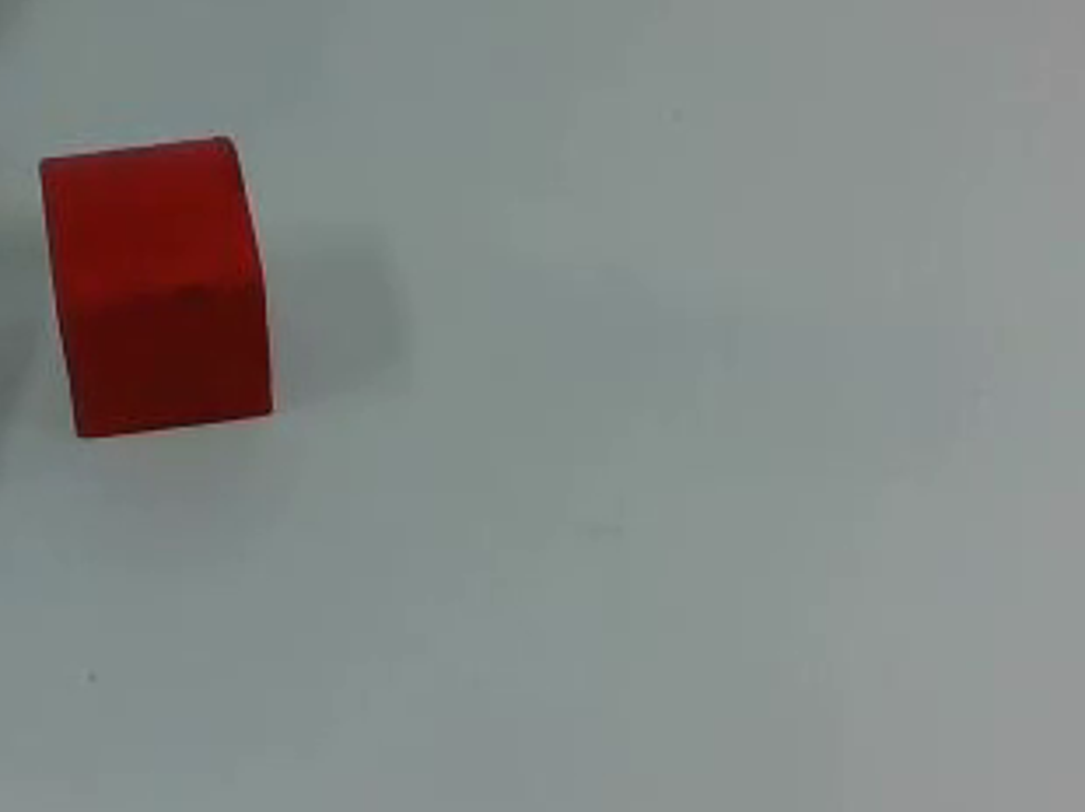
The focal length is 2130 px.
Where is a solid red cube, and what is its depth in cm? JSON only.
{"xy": [152, 246], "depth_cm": 48.5}
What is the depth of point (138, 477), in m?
0.508
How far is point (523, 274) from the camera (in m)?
0.547
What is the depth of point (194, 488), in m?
0.505
